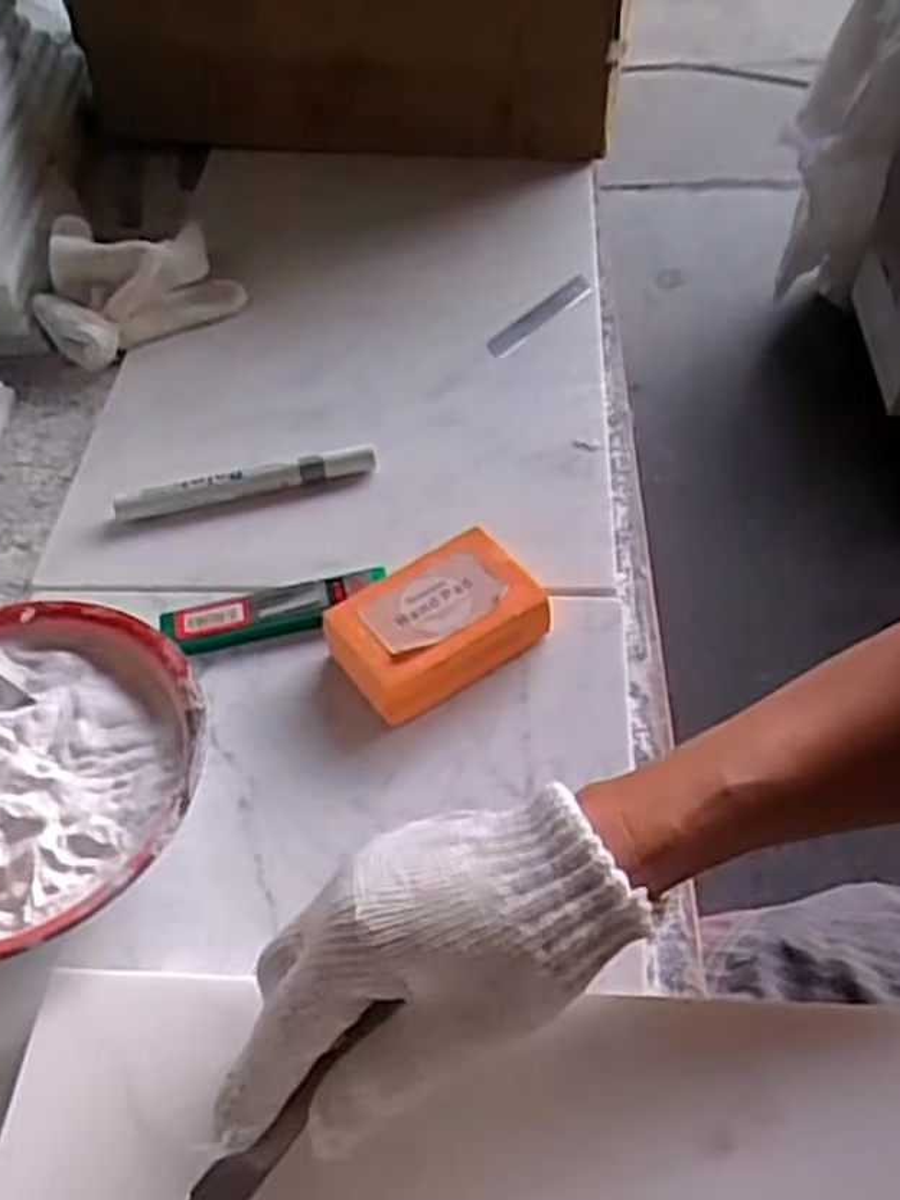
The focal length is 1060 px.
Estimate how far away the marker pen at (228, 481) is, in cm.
57.7
